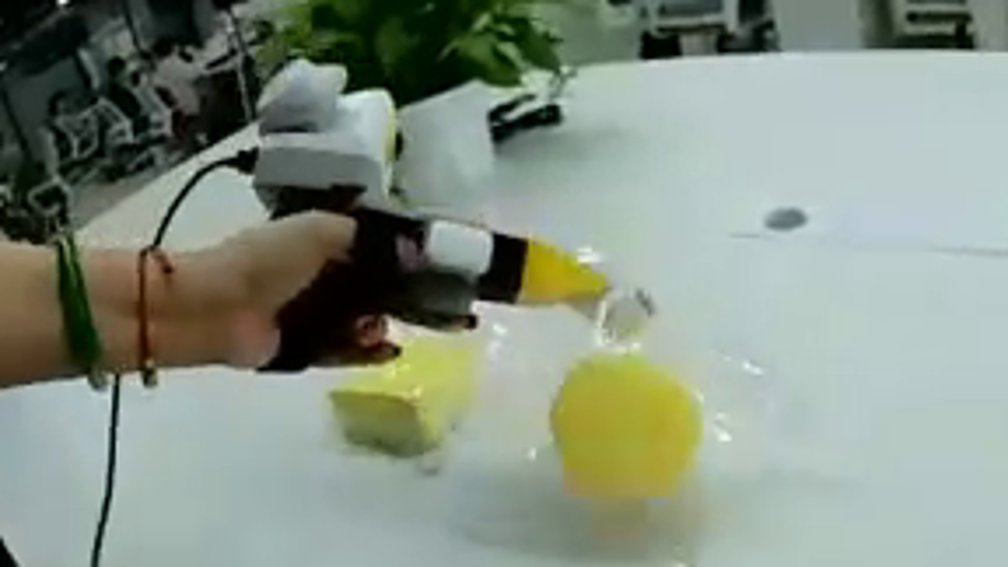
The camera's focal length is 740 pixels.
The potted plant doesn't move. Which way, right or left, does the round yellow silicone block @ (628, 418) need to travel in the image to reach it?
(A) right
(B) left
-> B
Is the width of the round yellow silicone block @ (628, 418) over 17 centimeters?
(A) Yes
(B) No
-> B
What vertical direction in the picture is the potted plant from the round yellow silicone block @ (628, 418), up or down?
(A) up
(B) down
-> A
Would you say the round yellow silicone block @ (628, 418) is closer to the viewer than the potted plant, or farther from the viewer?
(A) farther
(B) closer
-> B
